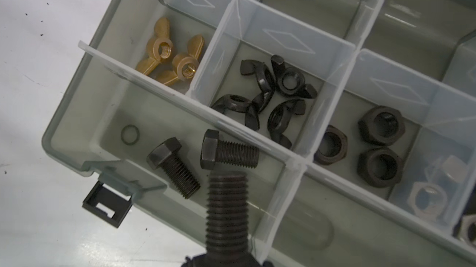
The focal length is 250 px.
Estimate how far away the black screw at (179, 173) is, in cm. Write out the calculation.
Physical size: about 3.9 cm
Edges: (158, 146), (194, 192)
Size in pixels = sqrt((194 - 158)^2 + (192 - 146)^2) = 58 px
Distance = focal length * physical size / size in pixels = 250 * 3.9 / 58 = 16.8 cm
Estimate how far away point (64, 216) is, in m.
0.20
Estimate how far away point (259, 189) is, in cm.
18.2
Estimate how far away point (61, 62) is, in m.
0.21
